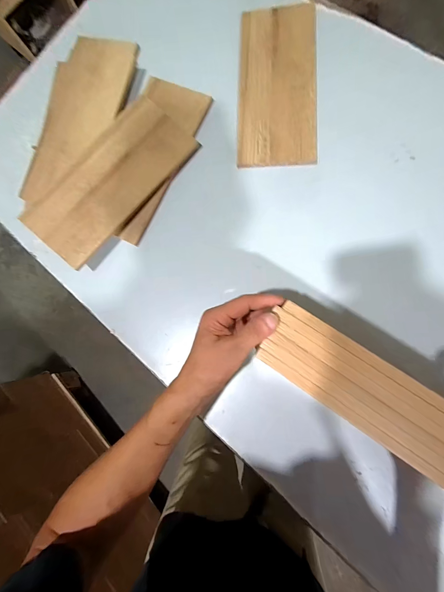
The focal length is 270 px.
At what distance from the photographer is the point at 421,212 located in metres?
0.412

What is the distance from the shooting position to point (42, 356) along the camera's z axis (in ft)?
4.828

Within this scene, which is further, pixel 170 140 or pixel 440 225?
pixel 170 140

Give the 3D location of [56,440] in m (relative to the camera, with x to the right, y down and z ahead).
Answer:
(-0.607, 0.531, 0.985)

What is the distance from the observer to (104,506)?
282 millimetres

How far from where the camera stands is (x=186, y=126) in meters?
0.473

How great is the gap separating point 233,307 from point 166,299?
217mm

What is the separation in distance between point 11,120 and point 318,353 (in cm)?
72.3

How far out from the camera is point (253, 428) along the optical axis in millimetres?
407

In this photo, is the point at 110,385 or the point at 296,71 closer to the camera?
the point at 296,71

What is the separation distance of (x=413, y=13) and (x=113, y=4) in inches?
72.95

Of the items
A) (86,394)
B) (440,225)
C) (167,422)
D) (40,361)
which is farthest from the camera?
(40,361)

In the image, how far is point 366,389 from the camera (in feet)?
0.897

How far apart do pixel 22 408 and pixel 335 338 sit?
110.0 cm

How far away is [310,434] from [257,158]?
0.445 metres

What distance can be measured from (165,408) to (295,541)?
1.700 ft

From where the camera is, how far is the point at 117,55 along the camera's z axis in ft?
1.642

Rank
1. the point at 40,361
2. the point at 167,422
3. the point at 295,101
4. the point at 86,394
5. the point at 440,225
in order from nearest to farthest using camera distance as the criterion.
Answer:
the point at 167,422
the point at 440,225
the point at 295,101
the point at 86,394
the point at 40,361

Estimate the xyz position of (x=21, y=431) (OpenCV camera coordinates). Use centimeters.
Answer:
(-65.3, 44.2, 87.4)

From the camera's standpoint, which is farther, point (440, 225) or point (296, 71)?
point (296, 71)

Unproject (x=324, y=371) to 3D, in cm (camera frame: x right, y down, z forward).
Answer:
(10.7, 7.9, 28.2)

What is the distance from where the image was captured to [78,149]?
466 mm

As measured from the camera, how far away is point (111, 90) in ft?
1.581
